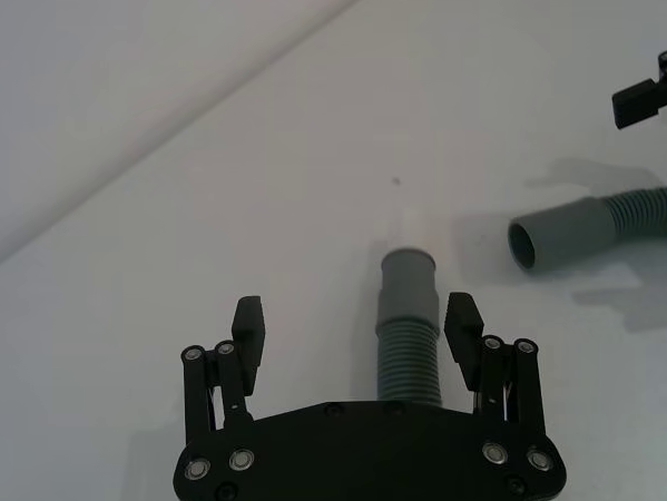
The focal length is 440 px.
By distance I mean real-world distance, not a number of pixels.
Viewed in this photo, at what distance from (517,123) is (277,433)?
0.272 meters

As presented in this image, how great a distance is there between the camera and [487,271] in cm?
20.0

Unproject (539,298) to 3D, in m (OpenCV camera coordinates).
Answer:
(0.091, 0.021, 0.190)

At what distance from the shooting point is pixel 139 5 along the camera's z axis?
0.826 feet

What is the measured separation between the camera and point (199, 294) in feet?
0.652

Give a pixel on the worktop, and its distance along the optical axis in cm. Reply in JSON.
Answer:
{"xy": [151, 268], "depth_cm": 21.2}

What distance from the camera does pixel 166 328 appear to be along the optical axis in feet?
0.619

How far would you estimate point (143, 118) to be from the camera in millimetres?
280

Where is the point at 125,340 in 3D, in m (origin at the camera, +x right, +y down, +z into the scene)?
(-0.089, 0.038, 0.187)

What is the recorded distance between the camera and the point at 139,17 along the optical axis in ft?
0.835

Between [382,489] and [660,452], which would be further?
[660,452]

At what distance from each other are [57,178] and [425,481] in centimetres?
25.5

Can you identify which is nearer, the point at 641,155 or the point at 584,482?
the point at 584,482

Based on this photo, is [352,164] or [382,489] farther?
[352,164]

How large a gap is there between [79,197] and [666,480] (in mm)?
311

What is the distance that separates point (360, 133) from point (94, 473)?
0.726ft

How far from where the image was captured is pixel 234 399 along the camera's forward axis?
4.45 inches

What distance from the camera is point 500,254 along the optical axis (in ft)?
0.682
